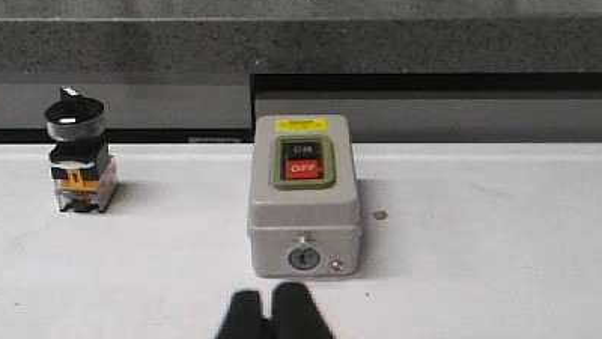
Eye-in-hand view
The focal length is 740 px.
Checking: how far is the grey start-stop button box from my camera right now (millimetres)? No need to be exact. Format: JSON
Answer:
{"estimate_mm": 375}
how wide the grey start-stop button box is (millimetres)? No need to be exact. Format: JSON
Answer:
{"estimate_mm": 54}
